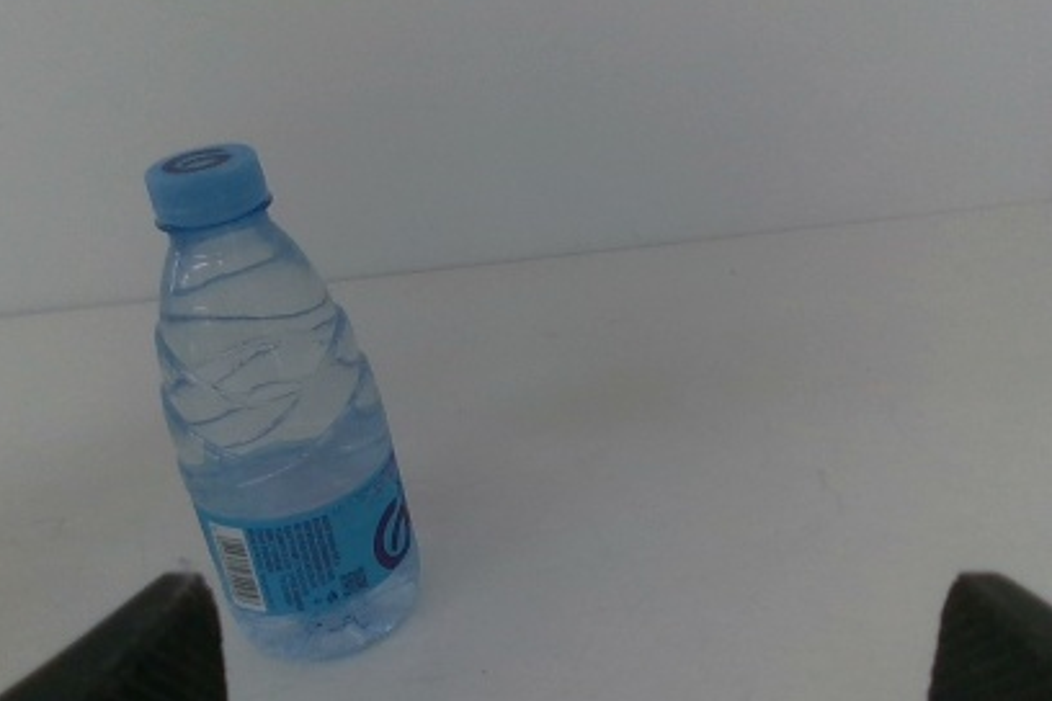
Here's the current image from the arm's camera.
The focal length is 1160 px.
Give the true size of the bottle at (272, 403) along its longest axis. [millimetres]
about 165 millimetres
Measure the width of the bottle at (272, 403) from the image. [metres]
about 0.061 metres
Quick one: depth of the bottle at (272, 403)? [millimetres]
about 339 millimetres
